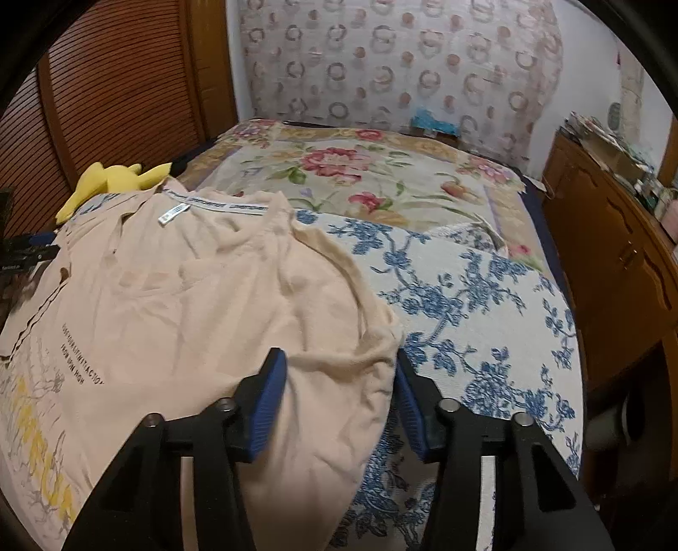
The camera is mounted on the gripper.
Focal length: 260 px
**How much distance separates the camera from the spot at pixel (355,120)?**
It's 63.1 inches away.

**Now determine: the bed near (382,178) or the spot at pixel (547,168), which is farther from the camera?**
the spot at pixel (547,168)

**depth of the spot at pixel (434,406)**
Roughly 3.1 inches.

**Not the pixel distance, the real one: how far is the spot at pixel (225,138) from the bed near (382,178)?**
Looks like 28.7 inches.

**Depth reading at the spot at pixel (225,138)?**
Looks like 36.5 inches.

